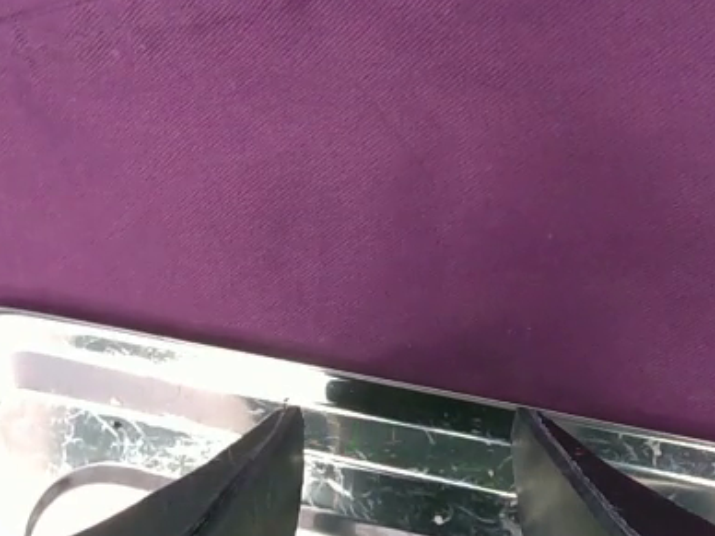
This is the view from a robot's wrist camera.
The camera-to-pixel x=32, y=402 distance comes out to seventeen centimetres.
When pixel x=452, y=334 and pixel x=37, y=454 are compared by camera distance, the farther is pixel x=37, y=454.
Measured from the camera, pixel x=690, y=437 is thirteen centimetres away.
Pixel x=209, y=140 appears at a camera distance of fifteen centimetres.
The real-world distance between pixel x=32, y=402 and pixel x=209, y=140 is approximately eight centimetres.
